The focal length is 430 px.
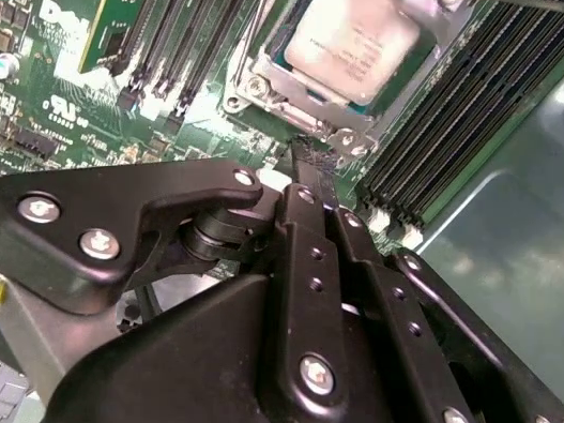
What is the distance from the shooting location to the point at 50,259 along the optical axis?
6.4 cm

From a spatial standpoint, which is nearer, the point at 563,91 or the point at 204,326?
the point at 204,326

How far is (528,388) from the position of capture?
3.54 inches

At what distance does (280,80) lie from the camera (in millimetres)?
175

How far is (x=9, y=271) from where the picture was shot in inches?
2.66

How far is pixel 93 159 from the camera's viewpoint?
7.81 inches

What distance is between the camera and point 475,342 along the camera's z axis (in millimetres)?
100

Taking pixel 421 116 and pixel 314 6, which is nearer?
pixel 314 6

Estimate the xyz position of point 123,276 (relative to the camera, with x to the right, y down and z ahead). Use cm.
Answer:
(-2.6, 1.1, 7.0)

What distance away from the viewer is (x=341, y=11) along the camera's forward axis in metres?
0.160

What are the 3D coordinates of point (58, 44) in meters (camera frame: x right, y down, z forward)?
(-0.093, -0.069, 0.170)

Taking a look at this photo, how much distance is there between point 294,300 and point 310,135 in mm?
127

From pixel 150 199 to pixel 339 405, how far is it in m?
0.053

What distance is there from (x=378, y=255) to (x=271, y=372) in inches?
2.39

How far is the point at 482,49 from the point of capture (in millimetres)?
176

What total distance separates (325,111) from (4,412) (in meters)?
0.198

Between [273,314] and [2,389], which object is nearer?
[273,314]
